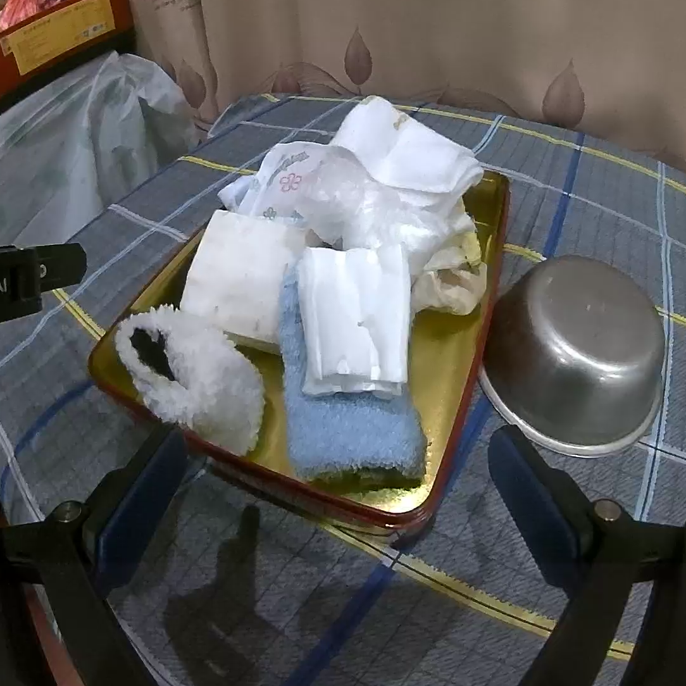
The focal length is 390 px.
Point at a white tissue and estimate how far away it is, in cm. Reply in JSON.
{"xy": [355, 293], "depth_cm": 16.1}
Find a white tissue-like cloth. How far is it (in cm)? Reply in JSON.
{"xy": [214, 393], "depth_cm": 14.8}
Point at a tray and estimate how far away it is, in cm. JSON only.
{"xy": [447, 345], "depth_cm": 21.0}
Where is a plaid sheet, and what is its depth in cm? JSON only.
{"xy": [250, 605], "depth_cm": 13.0}
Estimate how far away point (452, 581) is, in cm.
13.2
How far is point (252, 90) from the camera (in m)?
0.546
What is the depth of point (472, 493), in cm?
15.8
